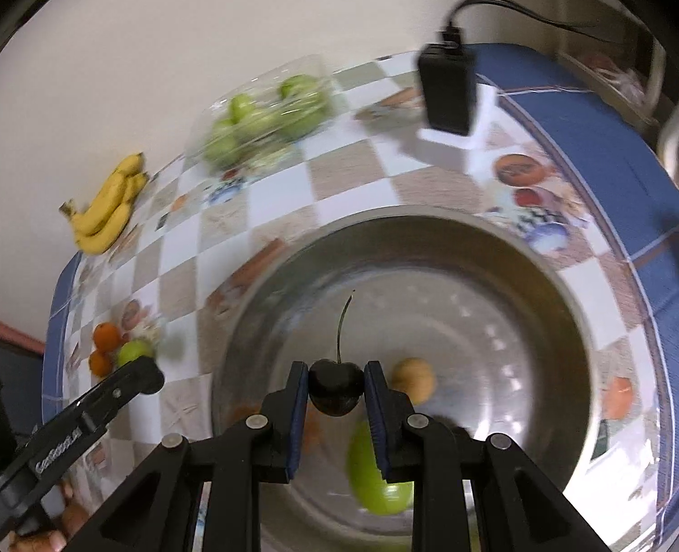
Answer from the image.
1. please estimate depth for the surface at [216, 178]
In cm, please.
30.9 cm.
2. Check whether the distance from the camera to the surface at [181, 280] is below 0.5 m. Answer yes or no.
Yes.
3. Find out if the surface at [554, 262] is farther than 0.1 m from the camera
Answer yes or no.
Yes.
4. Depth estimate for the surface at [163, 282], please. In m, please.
0.267 m.
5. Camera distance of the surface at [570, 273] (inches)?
5.7 in.
